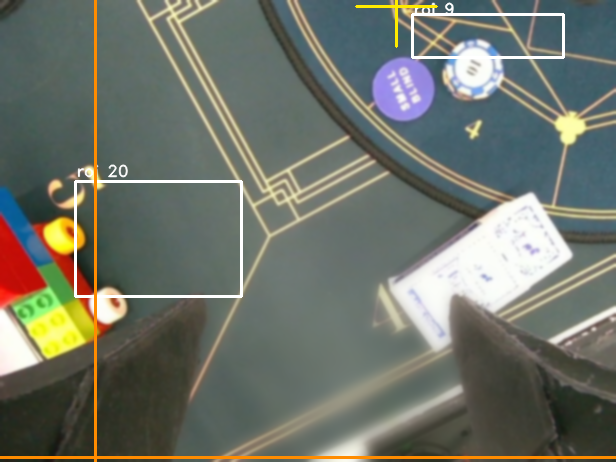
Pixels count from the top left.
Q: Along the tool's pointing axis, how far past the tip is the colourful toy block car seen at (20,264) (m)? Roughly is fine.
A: 0.09 m.
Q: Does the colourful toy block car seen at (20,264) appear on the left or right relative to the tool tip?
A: Left.
